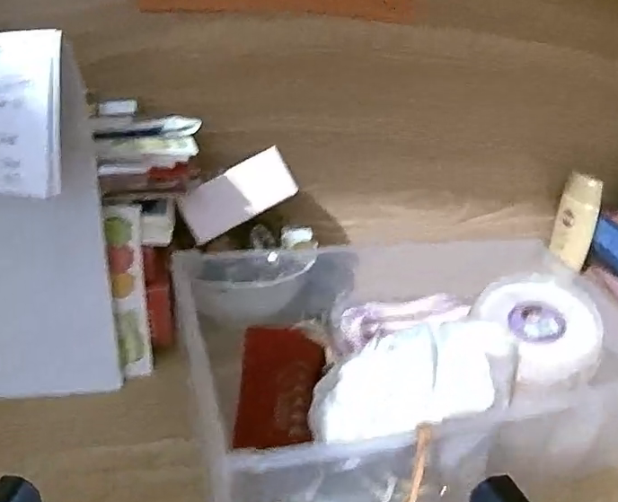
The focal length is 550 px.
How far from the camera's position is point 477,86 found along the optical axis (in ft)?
1.43

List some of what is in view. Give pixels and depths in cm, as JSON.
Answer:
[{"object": "bin", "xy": [207, 377], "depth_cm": 21.2}]

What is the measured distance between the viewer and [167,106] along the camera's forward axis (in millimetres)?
375

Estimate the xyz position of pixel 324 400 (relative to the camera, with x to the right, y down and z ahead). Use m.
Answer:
(0.007, 0.063, 0.231)

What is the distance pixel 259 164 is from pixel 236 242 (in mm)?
53

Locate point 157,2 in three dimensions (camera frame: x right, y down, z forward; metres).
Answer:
(-0.098, -0.173, 0.342)

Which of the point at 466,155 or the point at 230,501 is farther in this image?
the point at 466,155

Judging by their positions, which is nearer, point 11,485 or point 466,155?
point 11,485

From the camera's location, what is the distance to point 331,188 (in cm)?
43.9

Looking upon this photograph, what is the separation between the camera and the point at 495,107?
447mm

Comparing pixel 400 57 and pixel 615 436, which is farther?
pixel 400 57

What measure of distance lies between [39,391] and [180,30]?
25.5cm

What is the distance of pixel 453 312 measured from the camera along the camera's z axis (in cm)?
35.1

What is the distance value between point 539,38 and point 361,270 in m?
0.28

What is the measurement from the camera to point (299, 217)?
0.44m

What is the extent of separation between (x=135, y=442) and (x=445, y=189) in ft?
1.07

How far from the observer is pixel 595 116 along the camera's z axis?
47.6cm

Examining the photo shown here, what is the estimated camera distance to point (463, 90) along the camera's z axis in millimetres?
433
